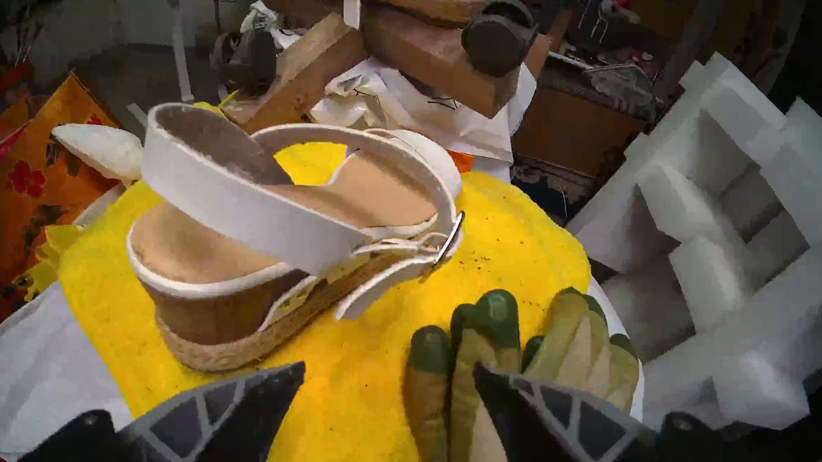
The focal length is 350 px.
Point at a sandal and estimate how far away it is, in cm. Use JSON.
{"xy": [228, 295], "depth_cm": 11.6}
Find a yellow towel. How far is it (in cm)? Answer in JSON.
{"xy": [342, 442], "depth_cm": 16.5}
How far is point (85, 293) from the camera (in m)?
0.157
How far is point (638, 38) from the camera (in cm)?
151.1
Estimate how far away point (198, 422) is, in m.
0.073
